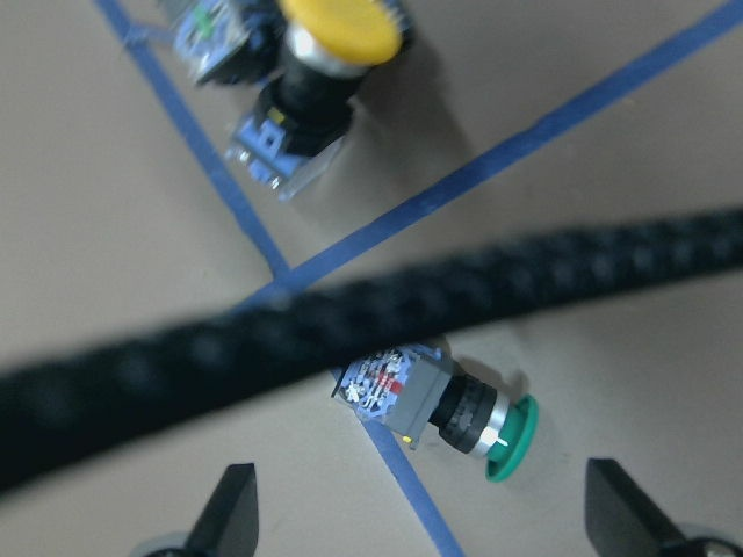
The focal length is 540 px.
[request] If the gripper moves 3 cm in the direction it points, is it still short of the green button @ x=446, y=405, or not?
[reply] yes
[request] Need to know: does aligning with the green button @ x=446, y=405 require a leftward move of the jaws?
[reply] no
